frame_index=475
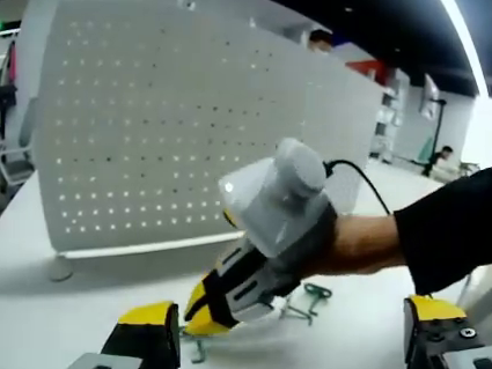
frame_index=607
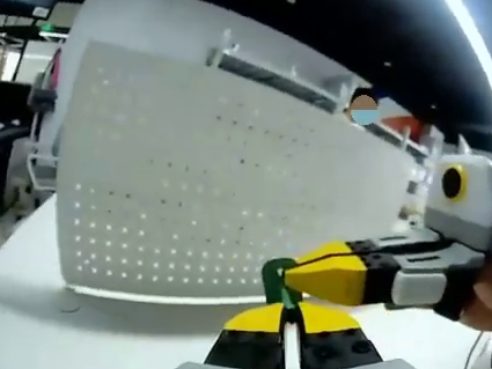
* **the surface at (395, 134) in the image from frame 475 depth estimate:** 4.26 metres.
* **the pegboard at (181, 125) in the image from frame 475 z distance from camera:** 0.34 metres.
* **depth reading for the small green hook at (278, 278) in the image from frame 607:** 0.15 metres.
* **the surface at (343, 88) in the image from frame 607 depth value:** 2.54 metres.
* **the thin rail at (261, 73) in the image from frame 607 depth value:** 2.41 metres.
